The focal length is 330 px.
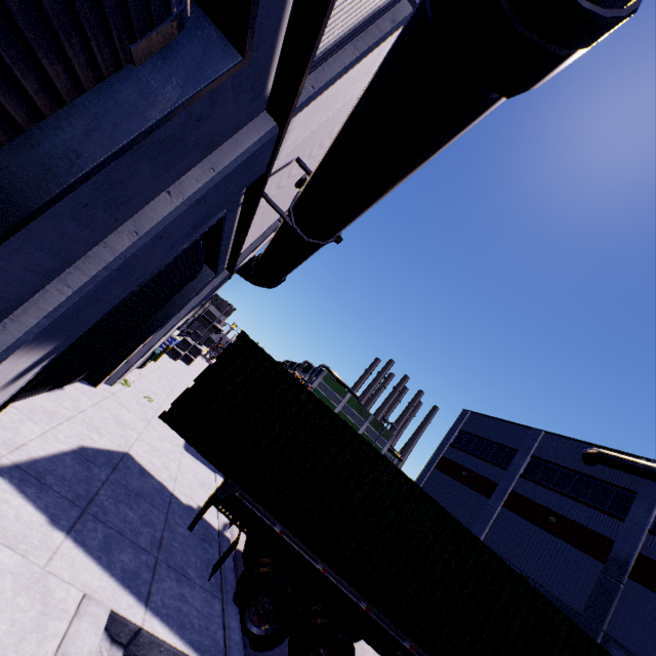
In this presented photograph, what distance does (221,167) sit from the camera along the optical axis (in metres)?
3.20

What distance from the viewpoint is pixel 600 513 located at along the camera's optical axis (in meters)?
20.3

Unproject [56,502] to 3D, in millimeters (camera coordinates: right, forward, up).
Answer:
(-3545, 4289, -2285)

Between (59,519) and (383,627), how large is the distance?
546 centimetres

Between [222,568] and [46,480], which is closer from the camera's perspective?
[46,480]

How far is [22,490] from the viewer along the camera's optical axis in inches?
159

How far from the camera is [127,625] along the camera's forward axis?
143 inches

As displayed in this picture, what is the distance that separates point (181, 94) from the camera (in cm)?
212

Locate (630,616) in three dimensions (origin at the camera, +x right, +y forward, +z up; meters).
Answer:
(15.18, 16.44, -14.46)

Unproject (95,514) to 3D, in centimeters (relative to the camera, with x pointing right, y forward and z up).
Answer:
(-329, 465, -264)

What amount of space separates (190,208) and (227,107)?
97cm

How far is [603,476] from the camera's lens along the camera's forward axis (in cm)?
2164

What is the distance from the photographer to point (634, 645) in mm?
15703

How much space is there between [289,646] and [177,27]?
26.5 ft

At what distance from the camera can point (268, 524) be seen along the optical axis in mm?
5824

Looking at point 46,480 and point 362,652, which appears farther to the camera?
point 362,652

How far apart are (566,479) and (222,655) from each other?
89.1 ft

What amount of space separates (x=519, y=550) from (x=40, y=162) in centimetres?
2949

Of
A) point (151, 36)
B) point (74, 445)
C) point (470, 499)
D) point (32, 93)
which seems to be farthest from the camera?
point (470, 499)

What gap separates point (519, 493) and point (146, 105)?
101 feet

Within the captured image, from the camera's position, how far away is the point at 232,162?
10.6ft

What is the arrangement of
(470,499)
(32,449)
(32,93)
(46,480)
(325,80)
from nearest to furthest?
(32,93), (325,80), (46,480), (32,449), (470,499)

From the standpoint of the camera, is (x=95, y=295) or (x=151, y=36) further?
(x=95, y=295)
